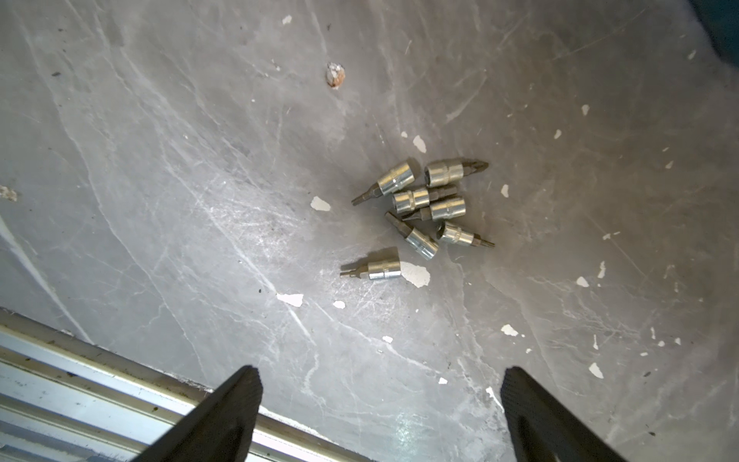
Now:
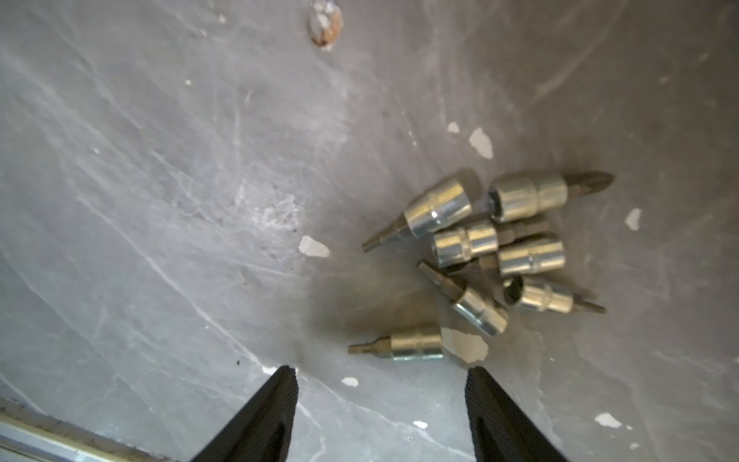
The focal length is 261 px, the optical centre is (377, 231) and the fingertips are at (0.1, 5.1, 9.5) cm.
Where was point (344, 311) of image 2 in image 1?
[337, 249]
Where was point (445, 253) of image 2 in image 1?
[400, 205]
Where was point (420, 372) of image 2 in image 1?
[387, 295]
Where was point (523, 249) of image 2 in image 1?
[443, 204]
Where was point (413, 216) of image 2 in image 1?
[382, 181]
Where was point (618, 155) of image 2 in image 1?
[492, 153]
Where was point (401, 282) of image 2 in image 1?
[374, 228]
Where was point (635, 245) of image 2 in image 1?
[508, 206]
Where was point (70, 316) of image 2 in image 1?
[137, 254]
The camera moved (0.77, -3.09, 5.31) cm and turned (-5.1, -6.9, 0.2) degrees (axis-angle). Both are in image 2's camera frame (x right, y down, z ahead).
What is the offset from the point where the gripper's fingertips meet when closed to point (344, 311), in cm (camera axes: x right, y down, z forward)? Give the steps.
Same point in image 1: (337, 249)
Lens distortion: small
Corrected for the turn = (337, 249) rotated by (5.1, 6.9, -0.2) degrees = (369, 226)
Shift in y = 226 − 311 = -85 px
Pixels from centre = 226 − 231 = -5 px
Depth = (focal length × move down − pixels from centre × move ahead) / shift = (261 × (-3.09) − (-5) × 5.31) / (-85) = (-806.49 − (-26.55)) / (-85) = -779.94 / (-85) = 9.2 cm
Right of the camera ≈ -1.2 cm
Down from the camera ≈ 2.6 cm
From the fingertips = (right, down, depth) − fingertips = (-1.2, 2.6, 9.2) − (0.1, 5.1, 9.5) = (-1.3, -2.5, -0.3) cm
Would closing now pinch that exact spot? no
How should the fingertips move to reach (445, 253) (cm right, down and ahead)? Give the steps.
Same point in image 1: (400, 205)
Lens distortion: small
Corrected for the turn = (400, 205) rotated by (5.1, 6.9, -0.2) degrees = (433, 180)
Shift in y = 180 − 253 = -73 px
Pixels from centre = 180 − 231 = -51 px
Depth = (focal length × move down − pixels from centre × move ahead) / shift = (261 × (-3.09) − (-51) × 5.31) / (-73) = (-806.49 − (-270.81)) / (-73) = -535.68 / (-73) = 7.3 cm
Right of the camera = (x − centre x) × depth / focal length = (445 − 377) × 7.3 / 261 = 1.9 cm
Down from the camera = (y − centre y) × depth / focal length = (253 − 231) × 7.3 / 261 = 0.6 cm
From the fingertips = (right, down, depth) − fingertips = (1.9, 0.6, 7.3) − (0.1, 5.1, 9.5) = (1.8, -4.5, -2.2) cm
Would closing now pinch that exact spot? no
